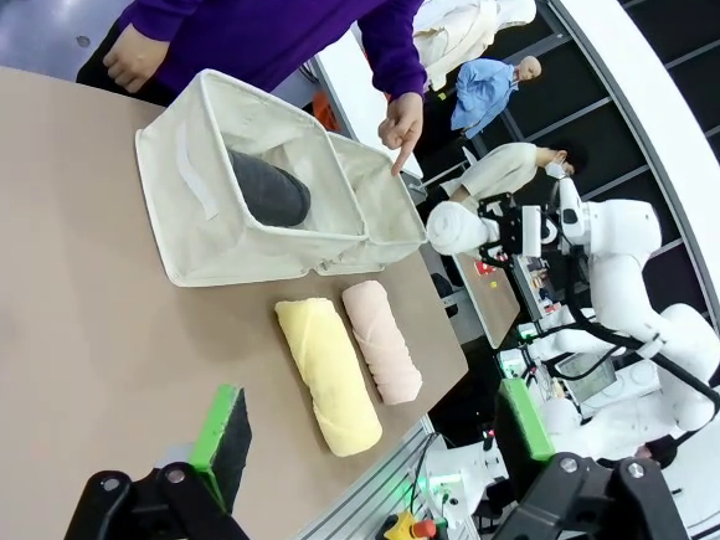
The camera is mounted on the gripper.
Pixel (160, 219) and pixel (641, 60) differ in depth, and the closer of them is pixel (160, 219).
The camera is separated from pixel (27, 174) by 35.8 centimeters.
Pixel (641, 60) lies at a distance from pixel (338, 364) of about 403.5 centimeters.
Of pixel (338, 364) and pixel (525, 49), the one sitting further away is pixel (525, 49).
From where the picture was taken, pixel (718, 57) is about 267.0 centimeters away.
Measured point to point, pixel (49, 390) and pixel (718, 57) are 453.3 centimeters apart.
